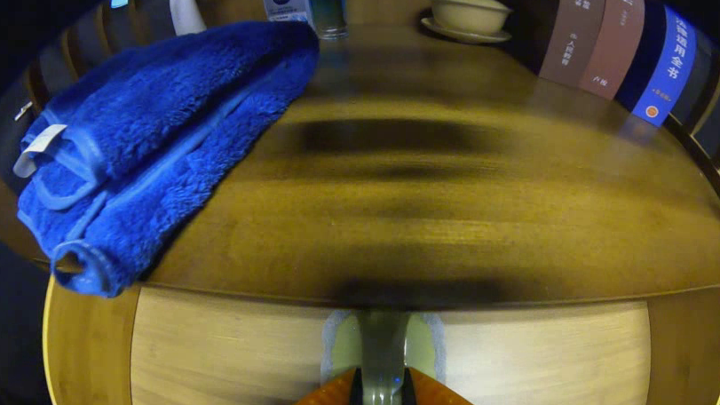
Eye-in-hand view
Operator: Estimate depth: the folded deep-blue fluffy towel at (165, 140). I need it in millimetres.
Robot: 94 millimeters, roughly.
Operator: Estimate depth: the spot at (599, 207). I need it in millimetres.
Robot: 93 millimeters, roughly.
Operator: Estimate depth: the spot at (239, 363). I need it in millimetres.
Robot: 167 millimeters, roughly.
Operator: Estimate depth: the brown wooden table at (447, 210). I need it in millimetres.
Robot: 96 millimeters, roughly.
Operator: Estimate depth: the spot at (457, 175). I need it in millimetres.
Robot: 106 millimeters, roughly.
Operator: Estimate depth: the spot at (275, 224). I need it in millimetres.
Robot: 99 millimeters, roughly.
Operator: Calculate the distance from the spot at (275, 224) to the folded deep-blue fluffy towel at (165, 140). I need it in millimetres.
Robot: Straight line: 62 millimeters.
